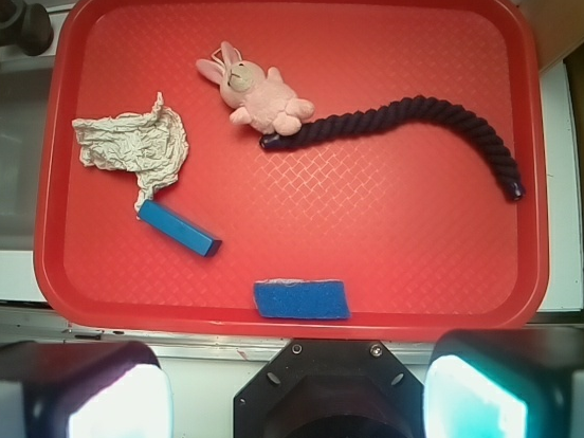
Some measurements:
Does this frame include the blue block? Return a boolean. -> True
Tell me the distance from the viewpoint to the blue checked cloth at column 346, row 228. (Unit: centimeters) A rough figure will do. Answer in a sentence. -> I can't tell, because I don't see any blue checked cloth.
